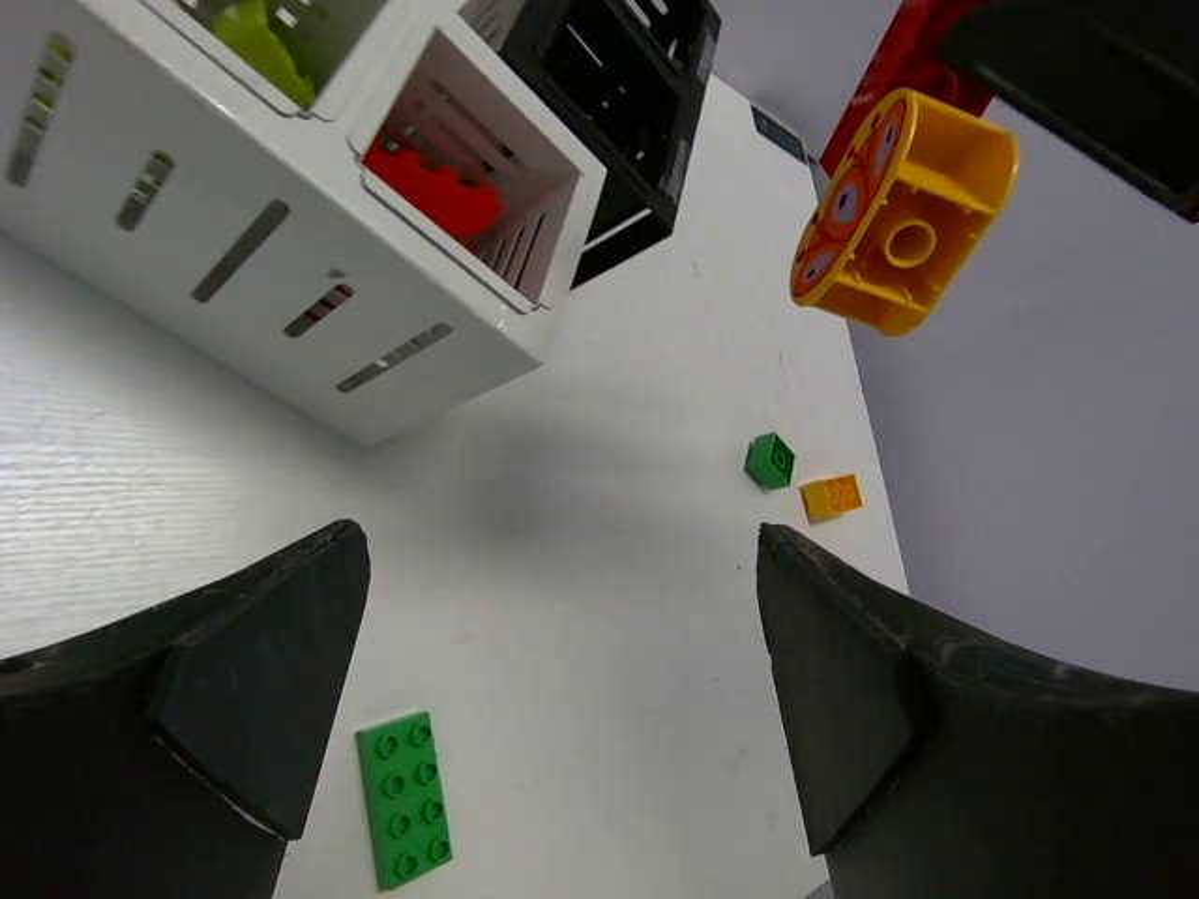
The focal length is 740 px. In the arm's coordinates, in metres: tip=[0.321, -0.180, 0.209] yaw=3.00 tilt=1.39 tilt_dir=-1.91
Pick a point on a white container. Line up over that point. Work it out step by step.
White container: at (214, 205)
Going straight down, the gripper lands at: (199, 646)
Gap right in the picture ≈ -0.055 m, ignoring height (the point only appears right of the landing spot because of the viewpoint)
Gap up in the picture ≈ 0.115 m
Picture right, in the arm's axes = (cos(yaw), sin(yaw)) = (cos(3.00), sin(3.00)) = (-0.990, 0.141)
Picture up, in the arm's axes = (-sin(yaw), cos(yaw)) = (-0.141, -0.990)
Move = gap right × picture right + gap up × picture up = -0.055 × (-0.990, 0.141) + 0.115 × (-0.141, -0.990) = (0.038, -0.122) m
Goal = tip + move = (0.321, -0.180) + (0.038, -0.122) = (0.359, -0.302) m
Distance to move = √(0.038² + (-0.122)²) = 0.128 m
Lined up already (within 0.02 m)? 0.128 ≥ 0.02, so no
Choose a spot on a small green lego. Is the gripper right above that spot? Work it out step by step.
Small green lego: at (769, 459)
Going straight down, the gripper lands at: (199, 646)
Gap right in the picture ≈ 0.368 m
Gap up in the picture ≈ 0.183 m
Picture right, in the arm's axes = (cos(yaw), sin(yaw)) = (cos(3.00), sin(3.00)) = (-0.990, 0.141)
Picture up, in the arm's axes = (-sin(yaw), cos(yaw)) = (-0.141, -0.990)
Move = gap right × picture right + gap up × picture up = 0.368 × (-0.990, 0.141) + 0.183 × (-0.141, -0.990) = (-0.390, -0.129) m
Goal = tip + move = (0.321, -0.180) + (-0.390, -0.129) = (-0.069, -0.309) m
Distance to move = √((-0.390)² + (-0.129)²) = 0.411 m
Lined up (within 0.02 m)? 0.411 ≥ 0.02, so no
